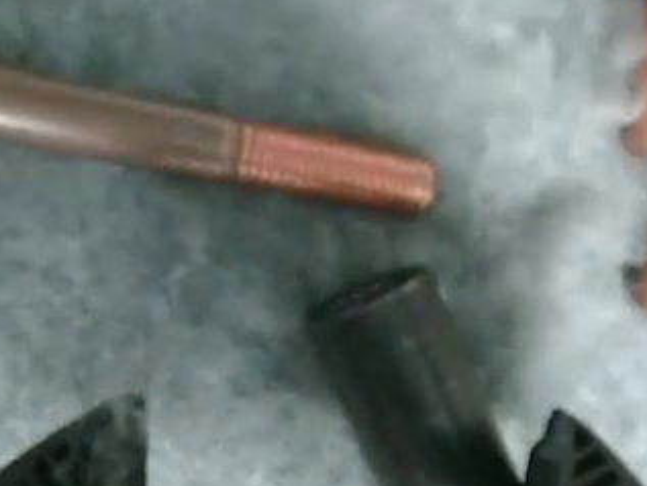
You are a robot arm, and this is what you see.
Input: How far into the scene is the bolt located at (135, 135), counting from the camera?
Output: That's 114 millimeters.
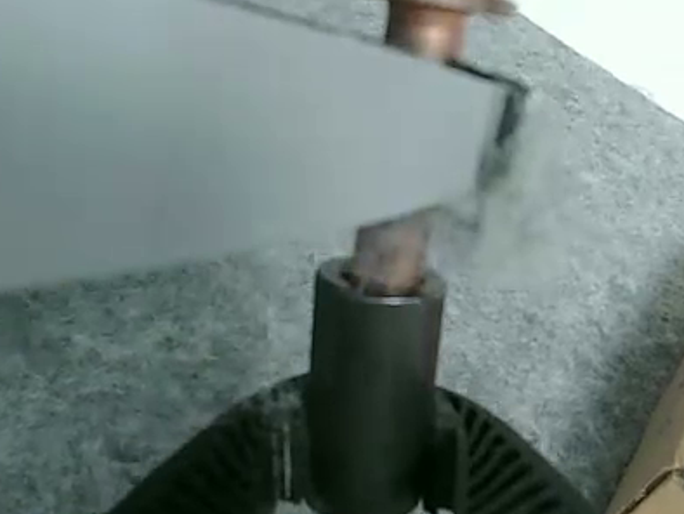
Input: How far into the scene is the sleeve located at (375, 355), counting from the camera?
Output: That's 107 millimeters.
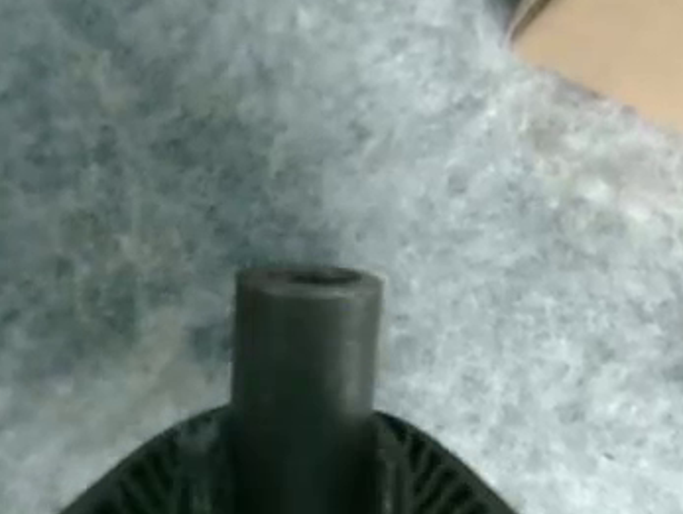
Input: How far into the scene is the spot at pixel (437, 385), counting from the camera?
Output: That's 142 millimeters.
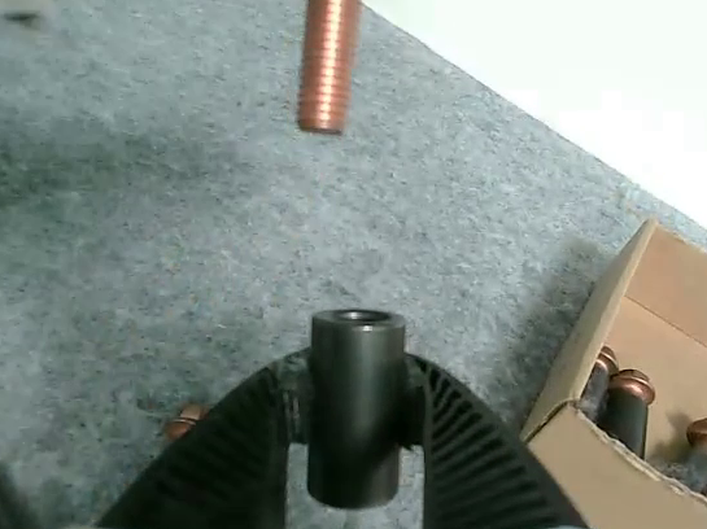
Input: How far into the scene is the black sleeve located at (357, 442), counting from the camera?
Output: That's 104 millimeters.
